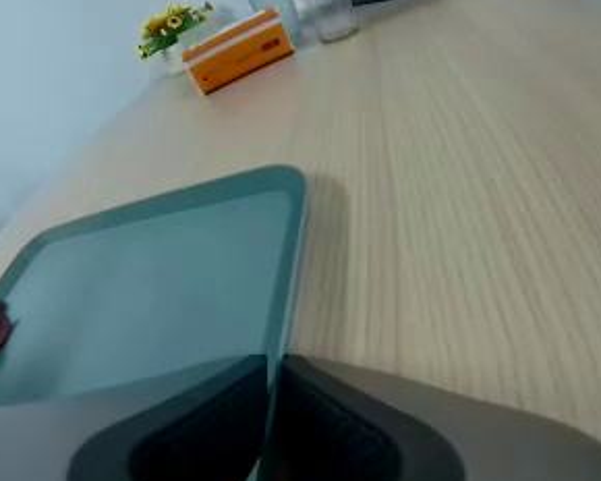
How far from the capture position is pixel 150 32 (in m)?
0.636

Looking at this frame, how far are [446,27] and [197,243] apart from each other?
345mm

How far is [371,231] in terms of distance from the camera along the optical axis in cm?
14.9

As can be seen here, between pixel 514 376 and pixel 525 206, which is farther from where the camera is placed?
pixel 525 206

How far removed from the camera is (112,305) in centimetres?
17.6

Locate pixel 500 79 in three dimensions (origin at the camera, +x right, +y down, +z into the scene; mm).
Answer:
(147, -113, 188)

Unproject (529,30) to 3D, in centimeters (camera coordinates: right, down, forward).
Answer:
(22.3, -19.3, 22.2)

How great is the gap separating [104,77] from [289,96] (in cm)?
99.1

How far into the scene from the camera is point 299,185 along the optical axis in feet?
0.602

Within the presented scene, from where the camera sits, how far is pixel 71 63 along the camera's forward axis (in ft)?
2.788

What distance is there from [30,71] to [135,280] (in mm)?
1364

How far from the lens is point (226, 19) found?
2.395ft

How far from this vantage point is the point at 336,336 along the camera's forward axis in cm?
12.1

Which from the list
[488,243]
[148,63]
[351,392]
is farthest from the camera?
[148,63]

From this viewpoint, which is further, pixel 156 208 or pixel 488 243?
pixel 156 208

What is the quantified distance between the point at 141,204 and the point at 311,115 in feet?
0.523

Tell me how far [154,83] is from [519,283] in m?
0.997

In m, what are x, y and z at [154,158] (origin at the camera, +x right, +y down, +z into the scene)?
(-0.172, -0.094, 0.336)

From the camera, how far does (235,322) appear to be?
0.145 metres

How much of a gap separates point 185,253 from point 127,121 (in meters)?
0.553

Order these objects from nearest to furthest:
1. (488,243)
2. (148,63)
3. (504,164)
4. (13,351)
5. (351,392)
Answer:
(351,392) → (488,243) → (504,164) → (13,351) → (148,63)

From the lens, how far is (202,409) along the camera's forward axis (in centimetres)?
7.7

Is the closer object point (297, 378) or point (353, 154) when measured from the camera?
point (297, 378)
